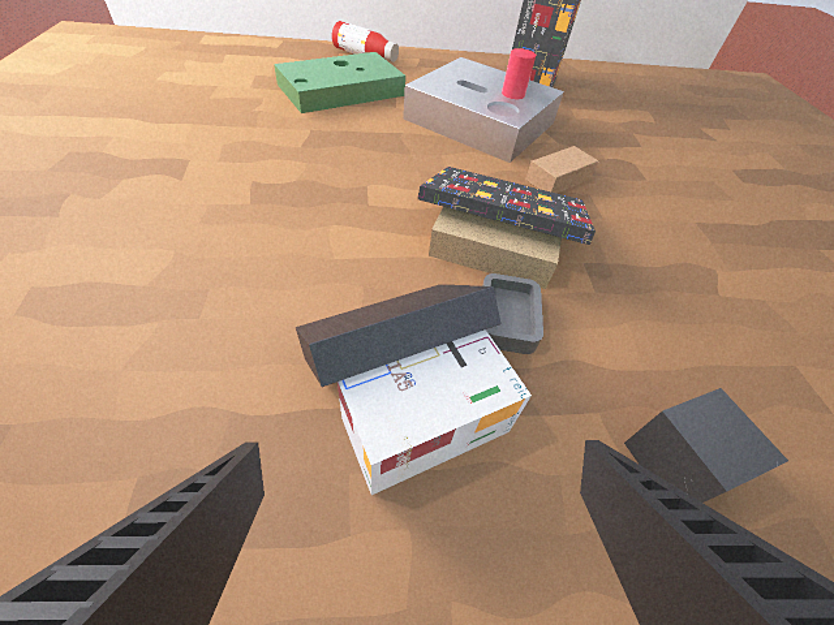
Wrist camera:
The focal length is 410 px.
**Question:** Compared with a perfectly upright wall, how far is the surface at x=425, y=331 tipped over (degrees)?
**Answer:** 44°

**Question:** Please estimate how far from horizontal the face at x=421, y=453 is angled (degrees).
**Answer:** 90°

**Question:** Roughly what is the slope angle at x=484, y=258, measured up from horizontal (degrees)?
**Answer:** 90°

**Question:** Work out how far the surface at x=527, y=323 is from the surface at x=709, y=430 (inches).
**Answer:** 6.3 inches

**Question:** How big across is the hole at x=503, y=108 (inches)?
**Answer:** 1.8 inches

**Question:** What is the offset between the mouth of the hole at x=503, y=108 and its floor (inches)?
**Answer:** 0.2 inches

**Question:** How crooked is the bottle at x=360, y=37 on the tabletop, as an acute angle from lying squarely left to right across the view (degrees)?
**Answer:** 32°

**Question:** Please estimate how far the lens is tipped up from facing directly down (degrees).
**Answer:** 40°

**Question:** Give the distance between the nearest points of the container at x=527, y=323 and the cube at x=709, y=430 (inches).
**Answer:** 4.0 inches

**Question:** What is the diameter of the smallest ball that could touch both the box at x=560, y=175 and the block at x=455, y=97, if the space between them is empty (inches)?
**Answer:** 1.6 inches

